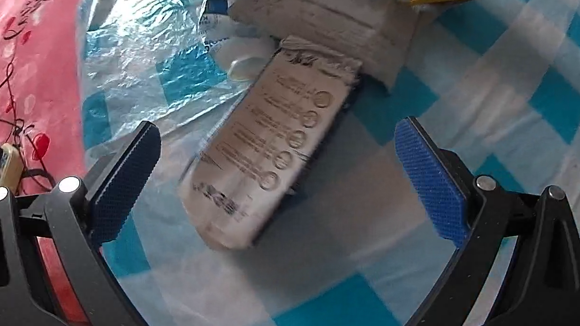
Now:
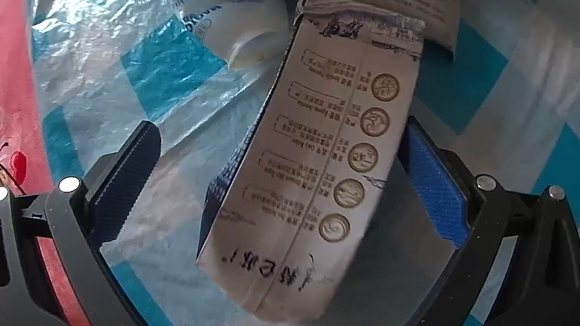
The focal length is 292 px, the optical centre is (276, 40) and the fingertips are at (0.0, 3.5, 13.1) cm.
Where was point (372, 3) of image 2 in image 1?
[327, 45]
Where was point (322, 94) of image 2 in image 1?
[281, 96]
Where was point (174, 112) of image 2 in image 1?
[187, 104]
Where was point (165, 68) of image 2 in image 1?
[186, 76]
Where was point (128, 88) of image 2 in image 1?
[157, 85]
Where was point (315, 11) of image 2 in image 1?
[287, 47]
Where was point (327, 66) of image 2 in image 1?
[287, 81]
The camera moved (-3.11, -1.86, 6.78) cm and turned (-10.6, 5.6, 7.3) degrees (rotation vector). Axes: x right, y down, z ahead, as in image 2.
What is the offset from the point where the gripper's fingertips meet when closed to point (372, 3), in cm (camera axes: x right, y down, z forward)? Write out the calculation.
Same point in image 1: (327, 45)
Lens distortion: small
Without the rotation = (327, 45) rotated by (10.6, -5.6, -7.3) degrees = (295, -14)
Disparity in x = 295 - 372 = -77 px
Pixels from centre = 295 - 276 = 19 px
Depth = (focal length * move right - pixels from centre * move ahead) / disparity = (292 * (-3.11) - 19 * 6.78) / (-77) = (-908.12 - 128.82) / (-77) = -1036.94 / (-77) = 13.5 cm
Right of the camera ≈ 4.6 cm
Down from the camera ≈ -1.8 cm
Offset = (right, down, depth) - fingertips = (4.6, -1.8, 13.5) - (0.0, 3.5, 13.1) = (4.6, -5.3, 0.4) cm
Between the fingers? no
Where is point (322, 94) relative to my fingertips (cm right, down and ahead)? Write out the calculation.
Same point in image 1: (281, 96)
Lens distortion: small
Without the rotation = (281, 96) rotated by (10.6, -5.6, -7.3) degrees = (256, 42)
Disparity in x = 256 - 322 = -66 px
Pixels from centre = 256 - 276 = -20 px
Depth = (focal length * move right - pixels from centre * move ahead) / disparity = (292 * (-3.11) - (-20) * 6.78) / (-66) = (-908.12 - (-135.6)) / (-66) = -772.52 / (-66) = 11.7 cm
Right of the camera = (x - centre x) * depth / focal length = (322 - 276) * 11.7 / 292 = 1.8 cm
Down from the camera = (y - centre y) * depth / focal length = (94 - 40) * 11.7 / 292 = 2.2 cm
Offset = (right, down, depth) - fingertips = (1.8, 2.2, 11.7) - (0.0, 3.5, 13.1) = (1.8, -1.3, -1.4) cm
Between the fingers? maybe
